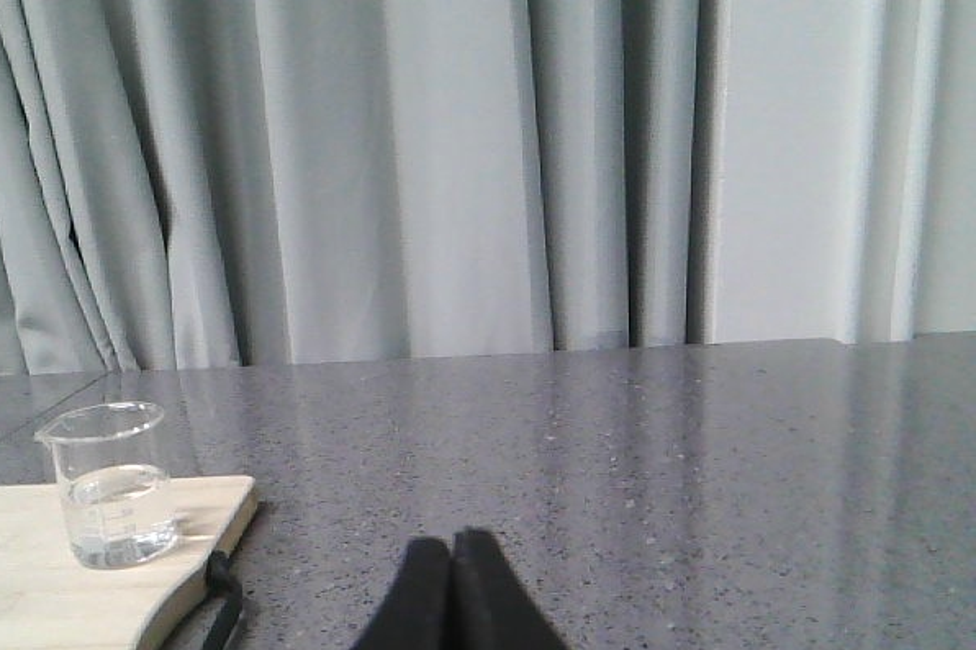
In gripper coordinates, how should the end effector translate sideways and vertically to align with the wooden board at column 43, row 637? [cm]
15.1 cm left / 12.4 cm down
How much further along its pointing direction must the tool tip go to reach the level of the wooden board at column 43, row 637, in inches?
5.8 in
